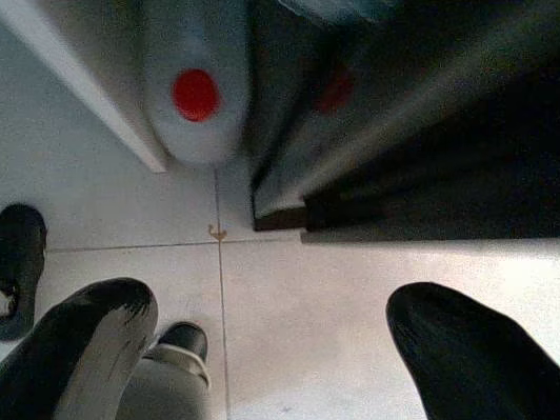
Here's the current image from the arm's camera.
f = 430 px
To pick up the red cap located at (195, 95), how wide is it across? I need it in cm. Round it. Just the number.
5
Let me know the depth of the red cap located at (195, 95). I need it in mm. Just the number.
401
